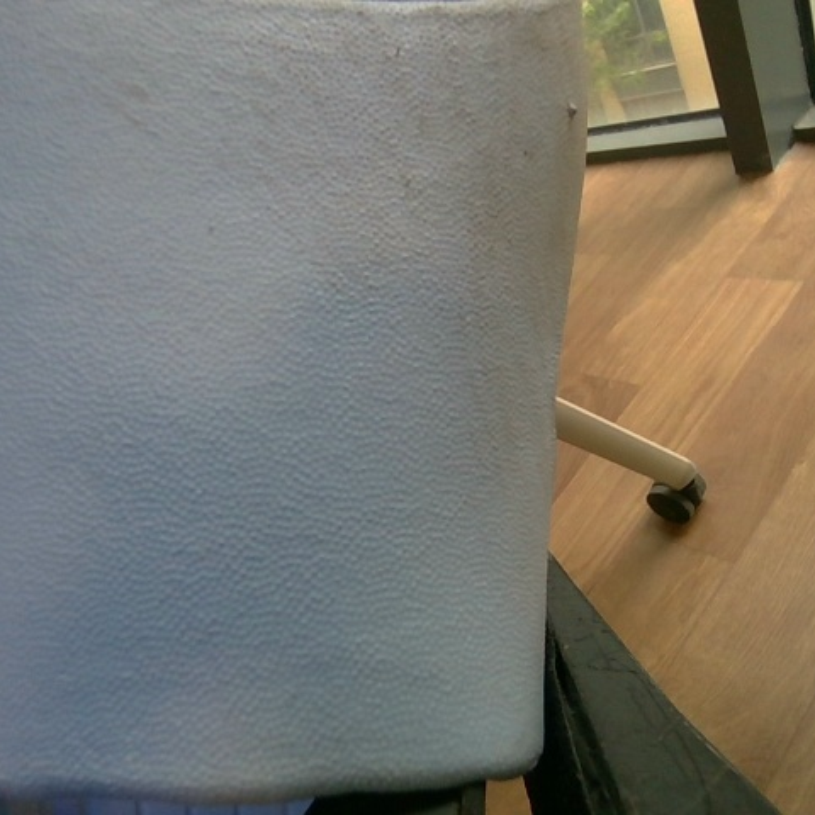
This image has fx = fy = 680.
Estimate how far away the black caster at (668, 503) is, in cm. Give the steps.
True size ≈ 5.3 cm
Edge pixels: (650, 507), (702, 496)
Size in the image = √((702 - 650)² + (507 - 496)²) = 53 px
Depth = focal length · true size / size in the image = 680 · 5.3 / 53 = 68.0 cm
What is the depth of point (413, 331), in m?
0.060
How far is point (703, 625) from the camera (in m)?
0.632
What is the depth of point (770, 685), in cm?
57.2
